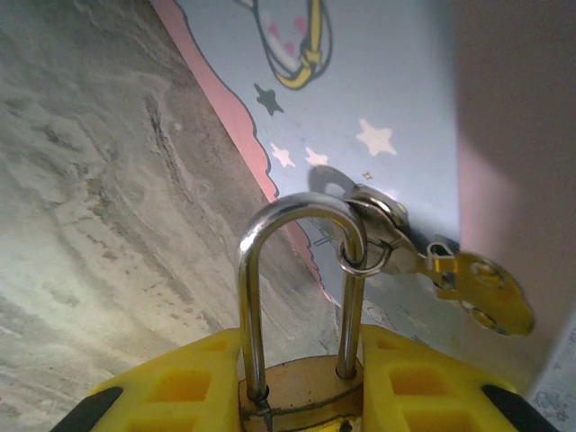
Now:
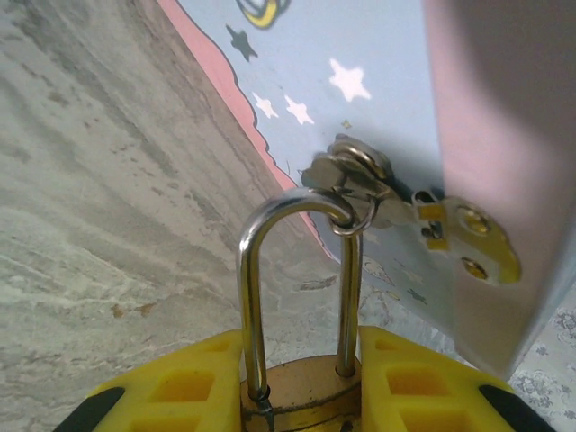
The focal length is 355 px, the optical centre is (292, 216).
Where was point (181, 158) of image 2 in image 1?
[198, 288]
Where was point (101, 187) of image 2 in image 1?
[129, 319]
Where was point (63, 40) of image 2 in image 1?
[121, 213]
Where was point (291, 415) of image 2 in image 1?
moved
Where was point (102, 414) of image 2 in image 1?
on the gripper
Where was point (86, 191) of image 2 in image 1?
[117, 323]
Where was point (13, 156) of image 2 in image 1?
[65, 303]
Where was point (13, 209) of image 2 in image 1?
[56, 344]
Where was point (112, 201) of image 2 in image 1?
[136, 328]
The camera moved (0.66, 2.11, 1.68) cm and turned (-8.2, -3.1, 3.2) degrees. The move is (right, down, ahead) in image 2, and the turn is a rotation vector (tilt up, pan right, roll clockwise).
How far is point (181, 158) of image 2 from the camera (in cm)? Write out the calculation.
In image 1: (198, 288)
Lens distortion: small
With the camera's turn undone = (198, 288) rotated by (8.2, 3.1, -3.2) degrees = (223, 240)
Shift in y = 240 − 158 = 82 px
Pixels from centre = 240 − 216 = 24 px
Depth = (focal length × move down − pixels from centre × move ahead) / shift = (355 × 2.11 − 24 × 1.68) / 82 = (749.05 − 40.32) / 82 = 708.73 / 82 = 8.6 cm
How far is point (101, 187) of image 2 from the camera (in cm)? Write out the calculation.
In image 1: (129, 319)
Lens distortion: small
With the camera's turn undone = (129, 319) rotated by (8.2, 3.1, -3.2) degrees = (161, 272)
Shift in y = 272 − 187 = 85 px
Pixels from centre = 272 − 216 = 56 px
Depth = (focal length × move down − pixels from centre × move ahead) / shift = (355 × 2.11 − 56 × 1.68) / 85 = (749.05 − 94.08) / 85 = 654.97 / 85 = 7.7 cm
